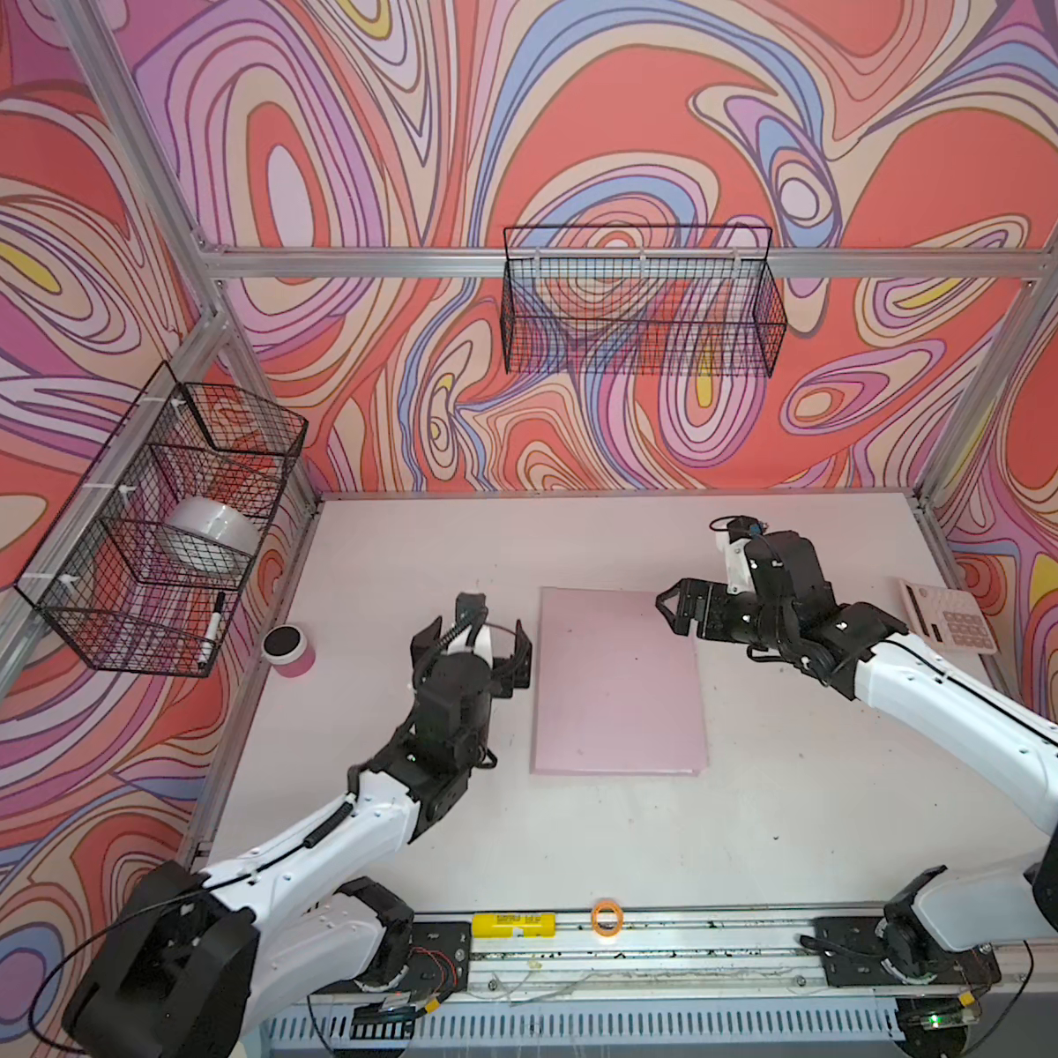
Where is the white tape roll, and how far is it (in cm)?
(200, 516), 76.5 cm
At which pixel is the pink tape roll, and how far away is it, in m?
(284, 645), 0.956 m
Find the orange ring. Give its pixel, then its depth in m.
(604, 905), 0.779 m
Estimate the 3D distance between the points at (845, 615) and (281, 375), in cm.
95.2
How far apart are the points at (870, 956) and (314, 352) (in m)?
1.14
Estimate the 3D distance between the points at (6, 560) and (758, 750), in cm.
88.6
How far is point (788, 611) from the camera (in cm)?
62.3
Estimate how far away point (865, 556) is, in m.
1.15
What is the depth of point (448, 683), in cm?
62.0
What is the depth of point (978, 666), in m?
1.01
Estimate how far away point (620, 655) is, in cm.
98.9
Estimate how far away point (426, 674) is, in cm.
75.0
